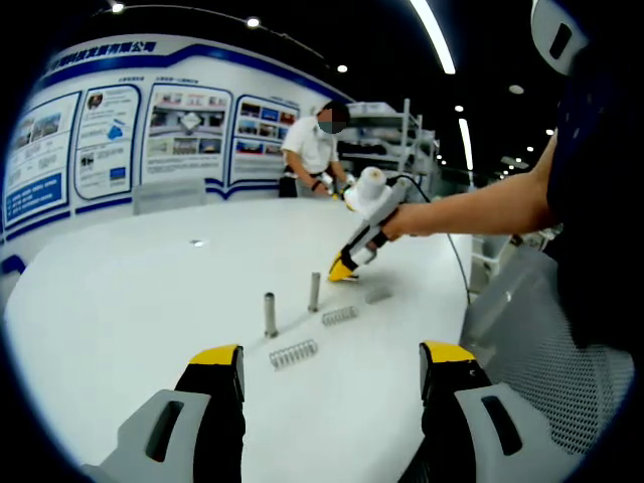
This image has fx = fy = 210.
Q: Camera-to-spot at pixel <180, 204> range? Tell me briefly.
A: Approximately 89.4 cm.
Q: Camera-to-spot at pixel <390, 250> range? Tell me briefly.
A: Approximately 60.2 cm.
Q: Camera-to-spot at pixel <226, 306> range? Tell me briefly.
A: Approximately 27.7 cm.
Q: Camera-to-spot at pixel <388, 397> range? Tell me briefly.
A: Approximately 16.6 cm.
